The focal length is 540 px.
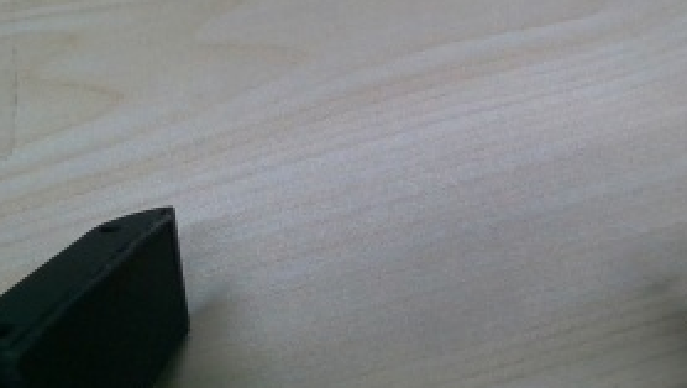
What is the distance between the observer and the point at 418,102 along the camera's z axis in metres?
0.122

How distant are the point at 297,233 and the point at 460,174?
0.036 m

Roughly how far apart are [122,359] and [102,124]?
0.224 ft

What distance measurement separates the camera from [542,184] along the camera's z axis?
110mm

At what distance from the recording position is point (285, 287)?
0.105m

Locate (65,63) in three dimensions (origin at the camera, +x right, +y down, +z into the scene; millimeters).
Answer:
(-66, -31, 136)

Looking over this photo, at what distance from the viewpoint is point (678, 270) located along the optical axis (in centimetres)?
9.9

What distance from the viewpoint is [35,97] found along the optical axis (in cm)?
13.2

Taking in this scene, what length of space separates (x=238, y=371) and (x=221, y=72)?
0.226 feet

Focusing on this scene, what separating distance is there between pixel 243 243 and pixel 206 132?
2.9 centimetres

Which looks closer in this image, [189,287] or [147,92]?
[189,287]

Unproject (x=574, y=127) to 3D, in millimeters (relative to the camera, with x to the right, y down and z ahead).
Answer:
(51, -15, 115)

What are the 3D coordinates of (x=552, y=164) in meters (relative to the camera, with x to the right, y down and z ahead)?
(0.045, -0.006, 0.111)

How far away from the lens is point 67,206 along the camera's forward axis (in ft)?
0.387

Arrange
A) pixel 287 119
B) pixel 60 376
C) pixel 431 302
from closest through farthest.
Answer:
pixel 60 376 < pixel 431 302 < pixel 287 119

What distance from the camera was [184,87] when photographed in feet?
0.424

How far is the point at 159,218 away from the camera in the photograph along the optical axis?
85 mm

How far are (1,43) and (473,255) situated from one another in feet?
0.410

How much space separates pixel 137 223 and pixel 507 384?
0.068 m

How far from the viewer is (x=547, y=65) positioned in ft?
0.404

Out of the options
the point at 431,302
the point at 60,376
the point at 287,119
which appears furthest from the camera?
the point at 287,119

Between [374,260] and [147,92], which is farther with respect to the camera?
[147,92]
